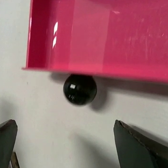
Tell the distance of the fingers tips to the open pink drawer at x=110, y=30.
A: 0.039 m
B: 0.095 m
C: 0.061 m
B: 0.095 m

